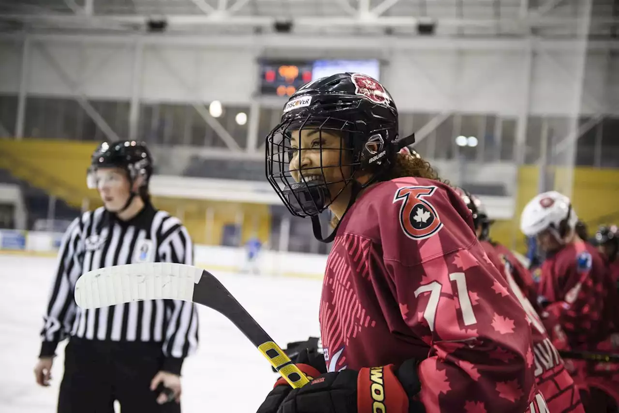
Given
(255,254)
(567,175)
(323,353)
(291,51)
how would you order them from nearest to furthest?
(323,353) < (567,175) < (255,254) < (291,51)

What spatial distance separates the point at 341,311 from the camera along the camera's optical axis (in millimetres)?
667

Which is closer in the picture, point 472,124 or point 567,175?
point 567,175

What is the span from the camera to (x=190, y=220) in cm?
869

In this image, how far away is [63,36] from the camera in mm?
8867

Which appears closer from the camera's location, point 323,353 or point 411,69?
point 323,353

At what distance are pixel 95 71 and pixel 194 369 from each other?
8.23 m

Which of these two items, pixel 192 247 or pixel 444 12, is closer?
pixel 192 247

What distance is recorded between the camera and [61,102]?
10.2 m

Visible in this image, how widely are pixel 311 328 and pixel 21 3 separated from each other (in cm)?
608

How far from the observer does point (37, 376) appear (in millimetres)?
1487

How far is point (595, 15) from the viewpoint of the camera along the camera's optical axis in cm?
413

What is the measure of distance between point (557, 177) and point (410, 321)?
4.34 meters

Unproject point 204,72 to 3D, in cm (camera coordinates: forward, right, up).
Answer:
(1025, -205, 262)

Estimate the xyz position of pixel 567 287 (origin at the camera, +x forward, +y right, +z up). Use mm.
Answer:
(2105, 1037, -327)

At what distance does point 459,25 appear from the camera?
8.66m

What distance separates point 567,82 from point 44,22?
7.31 m

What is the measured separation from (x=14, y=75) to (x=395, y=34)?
6207mm

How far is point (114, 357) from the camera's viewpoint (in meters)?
1.44

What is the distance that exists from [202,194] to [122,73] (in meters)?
2.75

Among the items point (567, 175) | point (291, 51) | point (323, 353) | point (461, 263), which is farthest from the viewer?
point (291, 51)

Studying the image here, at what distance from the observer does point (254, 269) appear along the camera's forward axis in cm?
533

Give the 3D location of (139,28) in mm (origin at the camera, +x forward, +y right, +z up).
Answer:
(8414, -2744, 2865)
